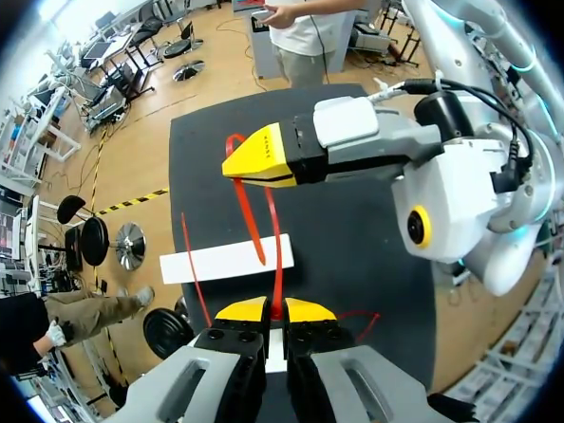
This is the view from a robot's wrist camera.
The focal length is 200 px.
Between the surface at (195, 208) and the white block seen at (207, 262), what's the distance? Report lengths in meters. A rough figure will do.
It comes to 0.19 meters.
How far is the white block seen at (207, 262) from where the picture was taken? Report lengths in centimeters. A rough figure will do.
I'd say 36 centimeters.
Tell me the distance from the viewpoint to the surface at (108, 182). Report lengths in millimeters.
Roughly 1379 millimeters from the viewpoint.
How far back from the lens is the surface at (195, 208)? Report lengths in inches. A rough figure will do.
I'd estimate 20 inches.
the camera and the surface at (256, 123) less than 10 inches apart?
No.
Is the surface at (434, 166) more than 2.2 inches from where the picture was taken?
Yes.
